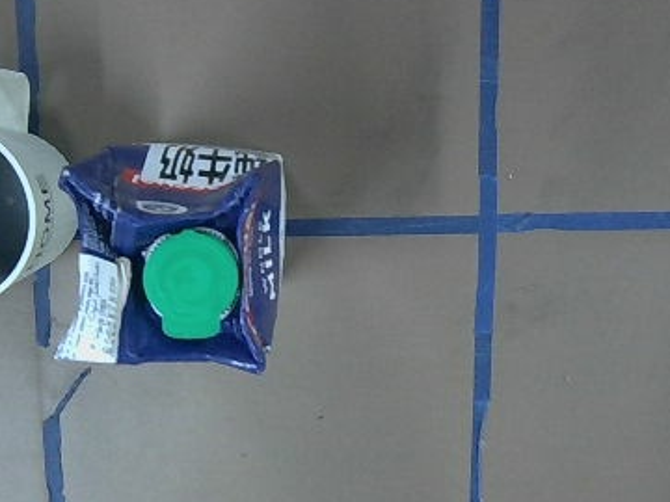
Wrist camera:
1. how far away is point (596, 491) from point (579, 211)
[a] 29 cm
[b] 17 cm
[b]
2. Checking: how far is point (488, 475) from my camera right now?
[a] 50 cm
[b] 77 cm
[a]
3. What's the z-distance of point (631, 452) from the camera?
[a] 50 cm
[b] 11 cm
[c] 23 cm
[d] 5 cm
[a]
4. how far away is point (28, 253) from the camera in this shot
[a] 62 cm
[b] 37 cm
[c] 23 cm
[b]
5. Say which is nearer to the lens: point (596, 491) or point (187, 313).
[a] point (596, 491)
[b] point (187, 313)
[b]
6. what is distance of point (427, 363) to the camera
[a] 49 cm
[b] 29 cm
[a]
7. Report the point-to-point distance between point (187, 313) and point (631, 452).
[a] 33 cm
[b] 92 cm
[c] 55 cm
[a]
